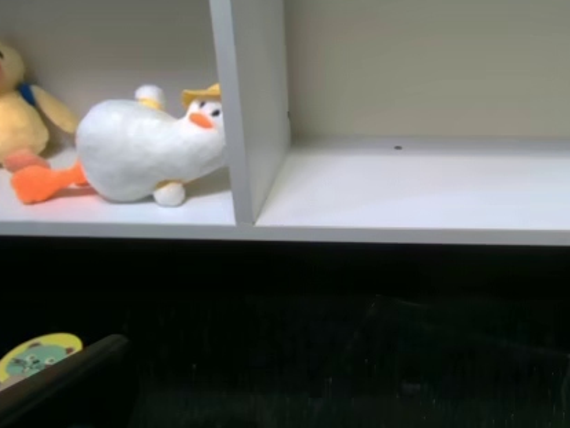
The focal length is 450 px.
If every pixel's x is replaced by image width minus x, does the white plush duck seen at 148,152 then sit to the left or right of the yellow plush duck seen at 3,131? Left
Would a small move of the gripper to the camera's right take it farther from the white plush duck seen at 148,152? Yes
